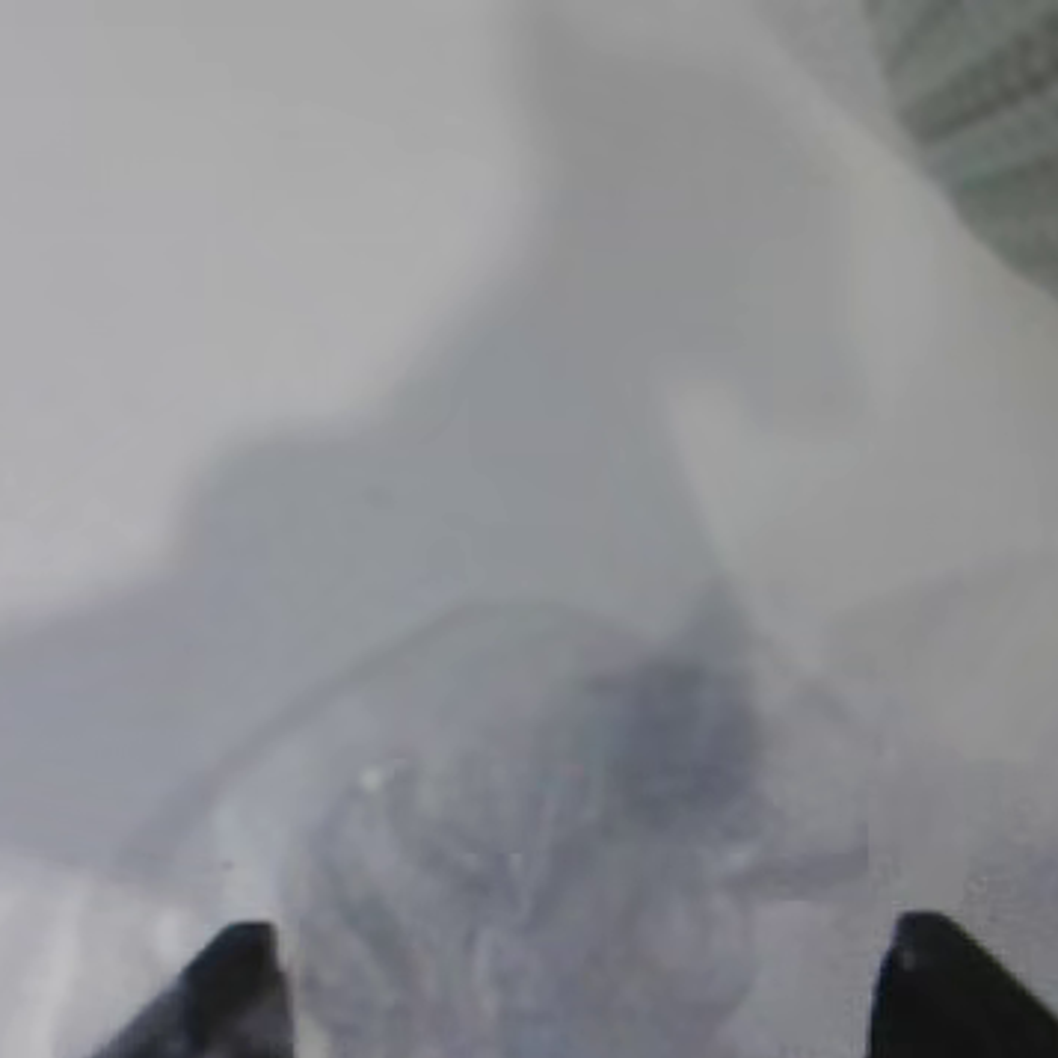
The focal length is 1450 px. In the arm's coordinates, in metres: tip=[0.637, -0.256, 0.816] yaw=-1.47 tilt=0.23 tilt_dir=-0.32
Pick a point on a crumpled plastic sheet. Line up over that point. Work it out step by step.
Crumpled plastic sheet: pixel (570, 1041)
Where the gripper would land: (567, 928)
Offset right in the image ≈ 0.000 m
Offset up in the image ≈ -0.009 m
Image right, in the arm's axes = (cos(yaw), sin(yaw)) = (cos(-1.47), sin(-1.47)) = (0.101, -0.995)
Image up, in the arm's axes = (-sin(yaw), cos(yaw)) = (0.995, 0.101)
Move = offset right × image right + offset up × image up = 0.000 × (0.101, -0.995) + (-0.009) × (0.995, 0.101) = (-0.009, -0.001) m
Goal = tip + move = (0.637, -0.256) + (-0.009, -0.001) = (0.628, -0.257) m
Distance to move = √((-0.009)² + (-0.001)²) = 0.009 m
Lined up before the move (within 0.02 m)? 0.009 < 0.02, so yes
